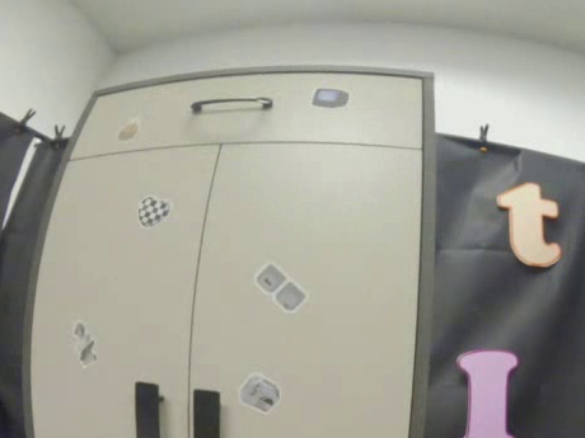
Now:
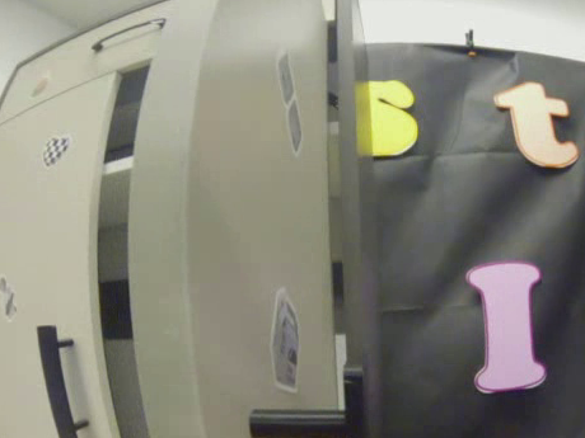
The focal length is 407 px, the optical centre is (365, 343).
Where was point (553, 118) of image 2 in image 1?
[544, 219]
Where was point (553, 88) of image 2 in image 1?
[548, 189]
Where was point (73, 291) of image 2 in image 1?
[169, 353]
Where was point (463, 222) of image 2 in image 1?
[458, 312]
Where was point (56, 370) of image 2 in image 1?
[151, 421]
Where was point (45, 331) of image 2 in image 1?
[144, 387]
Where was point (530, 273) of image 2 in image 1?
[510, 360]
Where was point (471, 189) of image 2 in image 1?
[467, 282]
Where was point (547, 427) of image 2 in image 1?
out of view
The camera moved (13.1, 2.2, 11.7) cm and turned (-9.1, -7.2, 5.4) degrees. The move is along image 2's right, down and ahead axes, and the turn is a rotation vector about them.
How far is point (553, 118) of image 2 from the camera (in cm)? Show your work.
Match in image 1: (544, 219)
Lens distortion: too large to triangulate
Depth ≈ 79.8 cm
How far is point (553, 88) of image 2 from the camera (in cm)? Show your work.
Match in image 1: (548, 189)
Lens distortion: too large to triangulate
Depth ≈ 78.6 cm
